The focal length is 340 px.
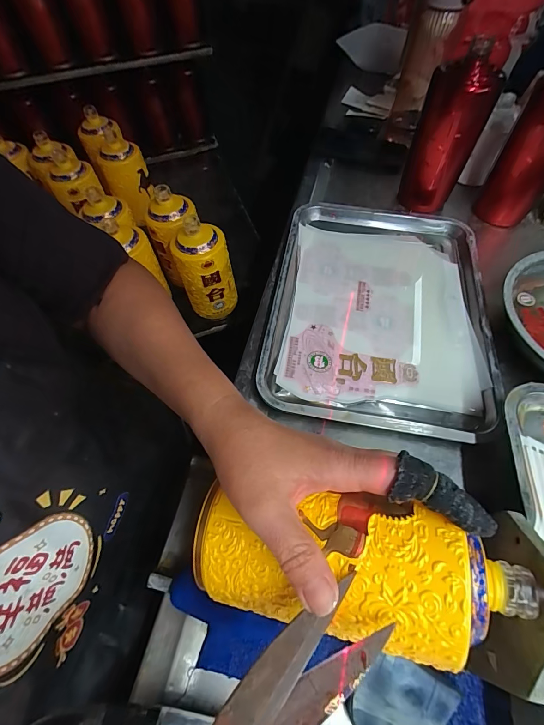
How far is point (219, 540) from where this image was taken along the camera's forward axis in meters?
0.205

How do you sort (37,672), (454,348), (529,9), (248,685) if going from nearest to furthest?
1. (248,685)
2. (37,672)
3. (454,348)
4. (529,9)

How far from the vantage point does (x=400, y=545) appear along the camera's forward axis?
180 mm

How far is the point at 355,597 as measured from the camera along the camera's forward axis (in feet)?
0.583

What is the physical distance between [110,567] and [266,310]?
11.99 inches

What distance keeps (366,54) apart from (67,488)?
976 mm

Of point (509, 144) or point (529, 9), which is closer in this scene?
point (509, 144)

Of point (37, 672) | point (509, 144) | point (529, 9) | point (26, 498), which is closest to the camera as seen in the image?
point (26, 498)

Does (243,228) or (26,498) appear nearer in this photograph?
(26,498)

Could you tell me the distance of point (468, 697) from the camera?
24.8 cm

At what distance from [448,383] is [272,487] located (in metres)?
0.278

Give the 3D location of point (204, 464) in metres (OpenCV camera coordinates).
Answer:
(-0.060, 0.090, 0.305)

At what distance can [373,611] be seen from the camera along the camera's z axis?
0.574 ft

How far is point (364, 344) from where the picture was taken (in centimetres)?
40.6

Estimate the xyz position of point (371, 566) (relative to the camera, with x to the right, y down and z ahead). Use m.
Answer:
(0.052, 0.106, 0.179)

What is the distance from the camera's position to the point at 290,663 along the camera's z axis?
15.8cm

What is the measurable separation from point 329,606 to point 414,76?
934mm

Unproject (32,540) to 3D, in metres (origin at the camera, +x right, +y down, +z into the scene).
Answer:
(-0.138, 0.102, 0.197)

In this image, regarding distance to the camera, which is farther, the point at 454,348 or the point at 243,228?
the point at 243,228

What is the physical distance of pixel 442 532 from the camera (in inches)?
7.14

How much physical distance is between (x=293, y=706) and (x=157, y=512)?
0.189m

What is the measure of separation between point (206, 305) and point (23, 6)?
80.8 cm

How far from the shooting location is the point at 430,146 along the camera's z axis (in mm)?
492
